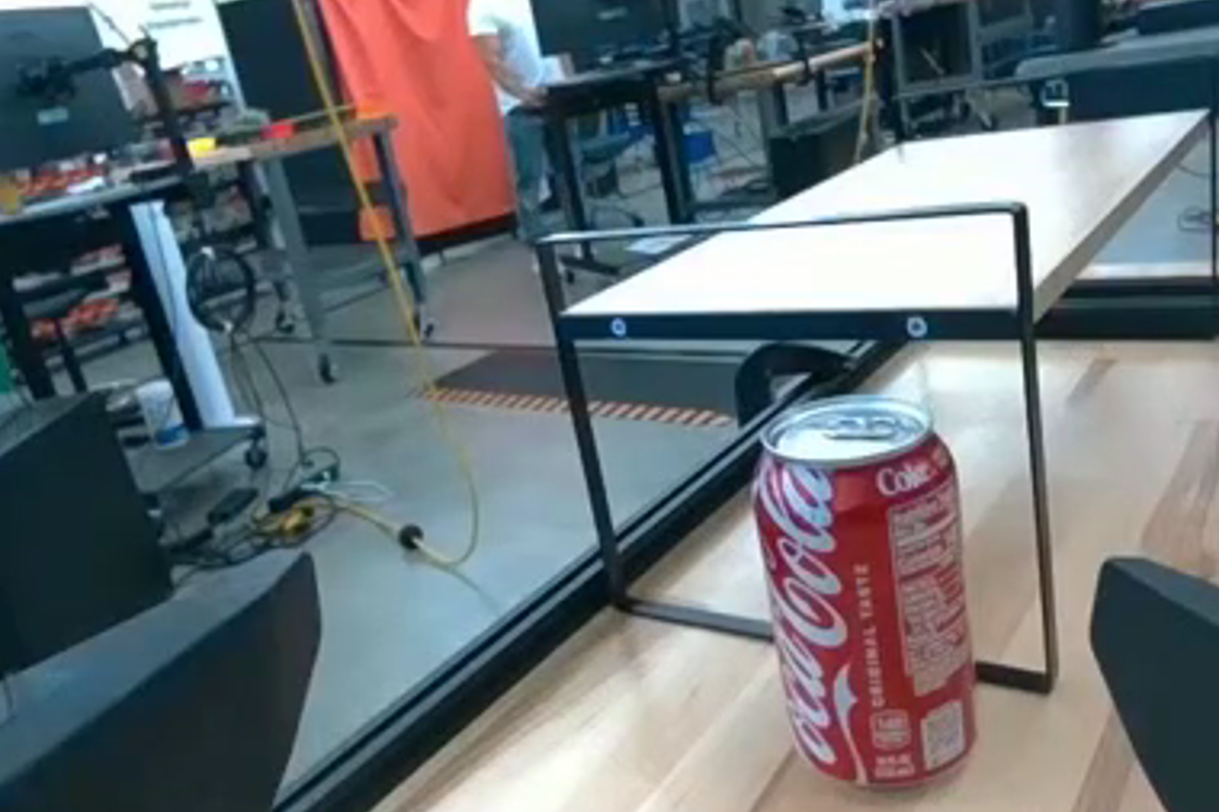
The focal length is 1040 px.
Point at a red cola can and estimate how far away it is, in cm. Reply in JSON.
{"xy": [858, 505], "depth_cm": 30.9}
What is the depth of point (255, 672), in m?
0.090
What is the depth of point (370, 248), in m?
5.625
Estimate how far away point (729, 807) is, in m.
0.358
